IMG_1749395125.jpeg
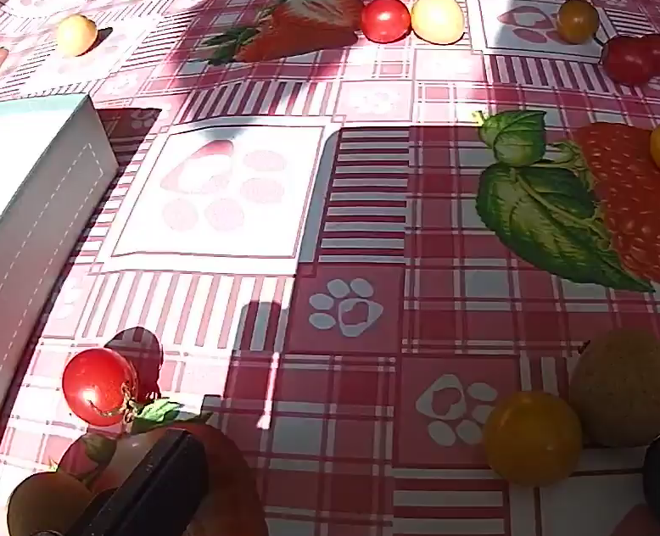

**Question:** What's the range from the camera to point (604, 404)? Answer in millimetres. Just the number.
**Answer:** 94

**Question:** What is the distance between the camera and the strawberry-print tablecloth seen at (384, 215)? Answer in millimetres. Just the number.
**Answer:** 155

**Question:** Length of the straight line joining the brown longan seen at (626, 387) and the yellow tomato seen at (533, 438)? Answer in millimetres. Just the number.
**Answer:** 23

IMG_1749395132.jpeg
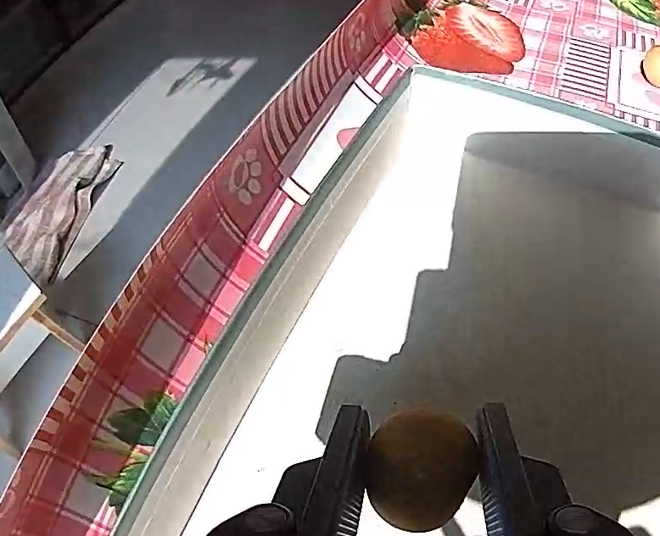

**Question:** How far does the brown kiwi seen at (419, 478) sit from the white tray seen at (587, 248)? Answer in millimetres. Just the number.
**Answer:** 117

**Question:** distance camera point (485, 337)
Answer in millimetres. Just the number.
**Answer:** 161

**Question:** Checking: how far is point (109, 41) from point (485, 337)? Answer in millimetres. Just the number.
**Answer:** 1778

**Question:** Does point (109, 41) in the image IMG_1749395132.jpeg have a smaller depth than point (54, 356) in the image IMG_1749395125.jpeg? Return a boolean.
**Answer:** False

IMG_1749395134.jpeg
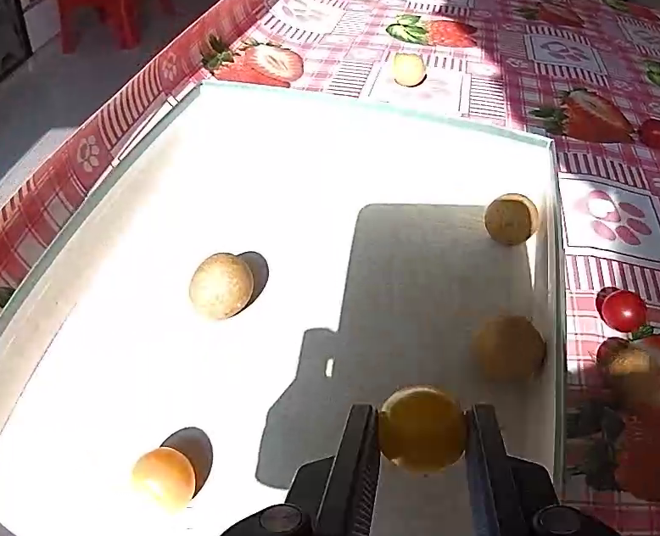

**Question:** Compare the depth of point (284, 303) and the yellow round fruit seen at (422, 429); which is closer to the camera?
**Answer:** yellow round fruit seen at (422, 429)

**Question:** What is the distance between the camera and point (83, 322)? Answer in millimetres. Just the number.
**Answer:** 216

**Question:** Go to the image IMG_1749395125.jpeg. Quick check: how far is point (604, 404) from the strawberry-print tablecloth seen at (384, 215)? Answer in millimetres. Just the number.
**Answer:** 85

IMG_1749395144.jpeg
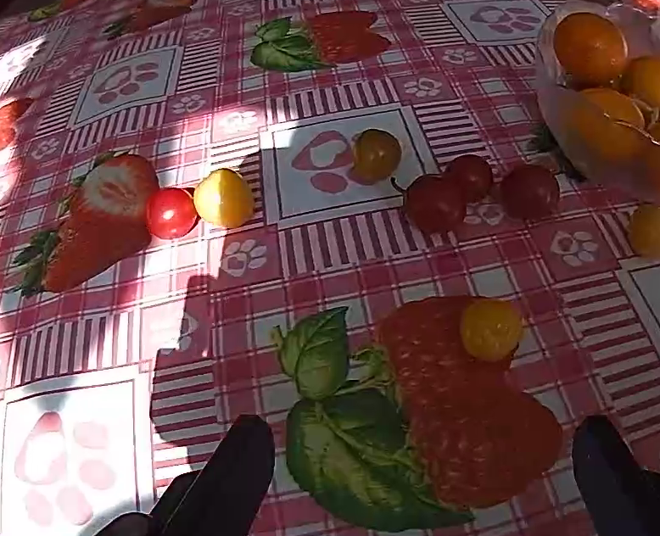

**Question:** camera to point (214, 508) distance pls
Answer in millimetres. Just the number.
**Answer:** 82

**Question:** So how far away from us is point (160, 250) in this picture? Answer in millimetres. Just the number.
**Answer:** 215

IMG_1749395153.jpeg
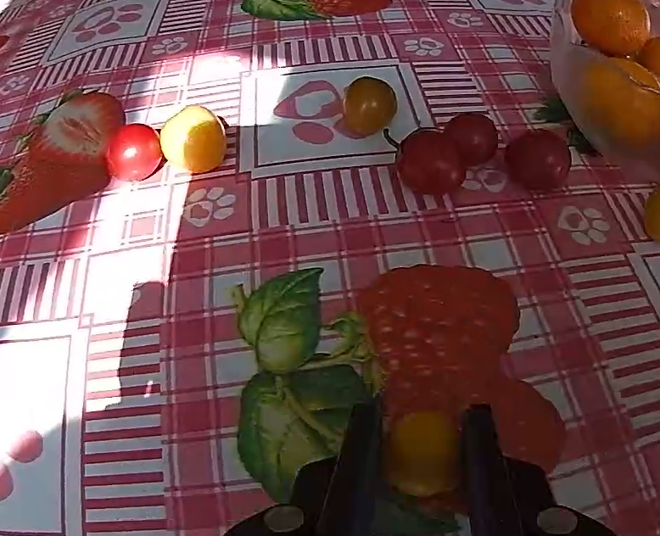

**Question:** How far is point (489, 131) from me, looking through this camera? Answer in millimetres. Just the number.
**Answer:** 174

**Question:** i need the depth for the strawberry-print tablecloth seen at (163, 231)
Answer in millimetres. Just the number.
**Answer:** 171

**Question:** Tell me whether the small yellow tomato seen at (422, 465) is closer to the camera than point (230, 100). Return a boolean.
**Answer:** True

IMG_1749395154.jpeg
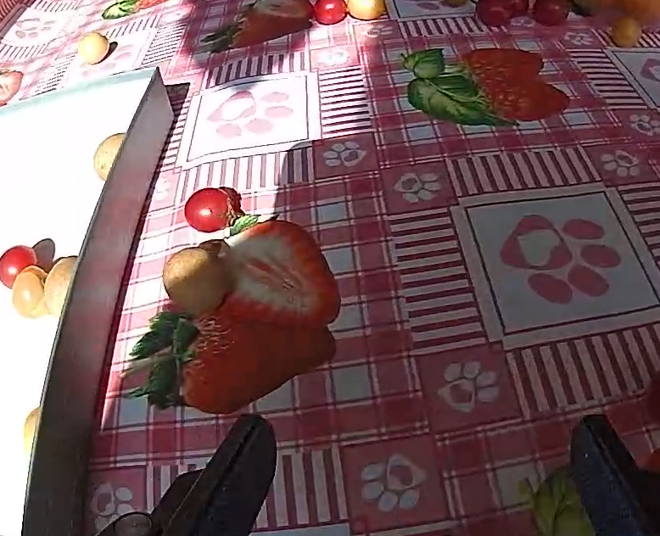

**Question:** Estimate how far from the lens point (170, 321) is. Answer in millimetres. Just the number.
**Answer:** 197

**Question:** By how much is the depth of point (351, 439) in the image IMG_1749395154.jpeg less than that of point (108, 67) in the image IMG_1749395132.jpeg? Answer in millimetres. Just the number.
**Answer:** 1273

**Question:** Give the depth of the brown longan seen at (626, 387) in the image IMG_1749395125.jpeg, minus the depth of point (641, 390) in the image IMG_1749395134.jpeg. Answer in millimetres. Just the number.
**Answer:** -79

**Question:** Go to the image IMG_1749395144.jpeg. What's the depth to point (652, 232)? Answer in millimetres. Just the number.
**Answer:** 170

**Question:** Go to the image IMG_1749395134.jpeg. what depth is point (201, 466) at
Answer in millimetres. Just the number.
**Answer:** 172

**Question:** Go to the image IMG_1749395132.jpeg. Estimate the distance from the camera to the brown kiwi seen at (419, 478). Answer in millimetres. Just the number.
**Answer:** 102

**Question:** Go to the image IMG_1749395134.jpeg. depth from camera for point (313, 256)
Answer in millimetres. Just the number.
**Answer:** 240

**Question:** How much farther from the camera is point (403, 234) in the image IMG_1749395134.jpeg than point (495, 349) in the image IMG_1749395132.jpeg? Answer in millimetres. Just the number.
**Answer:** 91

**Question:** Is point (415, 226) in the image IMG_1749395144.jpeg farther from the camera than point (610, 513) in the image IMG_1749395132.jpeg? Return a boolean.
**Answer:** True

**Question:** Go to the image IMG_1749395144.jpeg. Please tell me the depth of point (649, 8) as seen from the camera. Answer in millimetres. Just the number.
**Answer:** 315

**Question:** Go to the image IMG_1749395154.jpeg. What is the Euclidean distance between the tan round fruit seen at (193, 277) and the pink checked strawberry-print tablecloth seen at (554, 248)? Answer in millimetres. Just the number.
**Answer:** 136

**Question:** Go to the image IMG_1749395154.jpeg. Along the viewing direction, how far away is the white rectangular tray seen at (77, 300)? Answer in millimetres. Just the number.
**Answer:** 173

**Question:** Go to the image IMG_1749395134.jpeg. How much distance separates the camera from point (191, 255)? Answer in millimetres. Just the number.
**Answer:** 242

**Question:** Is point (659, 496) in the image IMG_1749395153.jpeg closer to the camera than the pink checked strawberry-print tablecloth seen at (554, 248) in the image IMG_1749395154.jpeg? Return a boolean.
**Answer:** True

